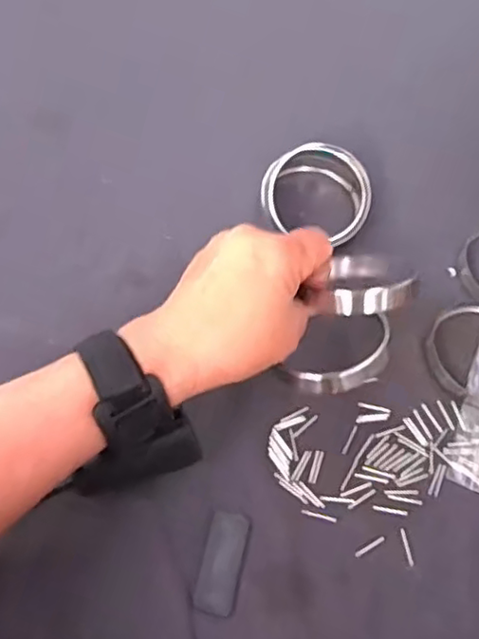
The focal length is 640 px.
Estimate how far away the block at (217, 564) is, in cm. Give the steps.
Opposite edges: (231, 511), (211, 615)
True span ≈ 5.8 cm
Span in pixels = √((231 − 211)² + (615 − 511)²) = 106 px
Depth = focal length × true span ÷ span in pixels = 640 × 5.8 ÷ 106 = 35.0 cm
